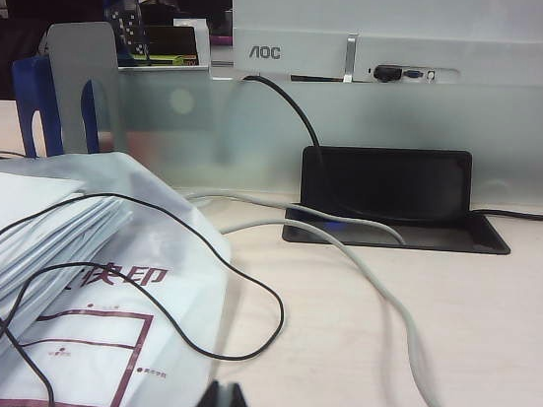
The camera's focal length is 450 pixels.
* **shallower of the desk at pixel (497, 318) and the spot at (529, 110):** The desk at pixel (497, 318)
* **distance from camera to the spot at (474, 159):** 626 millimetres
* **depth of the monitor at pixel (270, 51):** 814 millimetres
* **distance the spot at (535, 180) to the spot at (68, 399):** 624 millimetres
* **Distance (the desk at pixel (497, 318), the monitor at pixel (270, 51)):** 592 millimetres
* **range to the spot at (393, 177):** 609 millimetres
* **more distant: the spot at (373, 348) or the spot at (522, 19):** The spot at (522, 19)
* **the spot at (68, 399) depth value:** 286 millimetres
